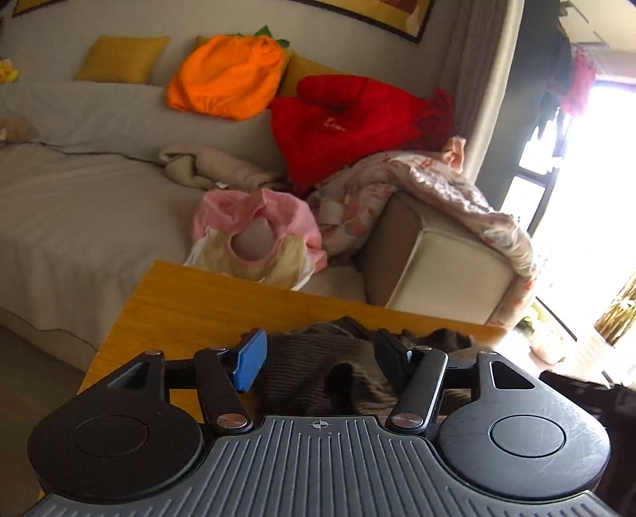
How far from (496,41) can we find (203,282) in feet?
3.279

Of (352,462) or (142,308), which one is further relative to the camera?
(142,308)

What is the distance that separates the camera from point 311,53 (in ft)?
3.190

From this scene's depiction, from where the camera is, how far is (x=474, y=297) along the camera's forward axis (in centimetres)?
48.7

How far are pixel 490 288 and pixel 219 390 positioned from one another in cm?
53.2

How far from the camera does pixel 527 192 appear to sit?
238.1 cm

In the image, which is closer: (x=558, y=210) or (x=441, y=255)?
(x=441, y=255)

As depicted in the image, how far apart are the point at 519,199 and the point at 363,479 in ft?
10.682

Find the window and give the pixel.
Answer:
(588, 179)

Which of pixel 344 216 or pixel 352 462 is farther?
pixel 344 216

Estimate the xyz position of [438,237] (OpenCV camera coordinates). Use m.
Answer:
(0.184, -0.041, 0.434)

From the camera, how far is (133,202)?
575mm

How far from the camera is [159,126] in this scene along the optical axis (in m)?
0.821

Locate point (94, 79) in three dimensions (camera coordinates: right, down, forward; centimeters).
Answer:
(-94.3, -77.4, 79.8)

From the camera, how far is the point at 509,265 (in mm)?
454

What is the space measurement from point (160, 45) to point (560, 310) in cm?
310.6

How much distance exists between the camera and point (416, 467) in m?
0.043

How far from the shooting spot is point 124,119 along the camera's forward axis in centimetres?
80.1
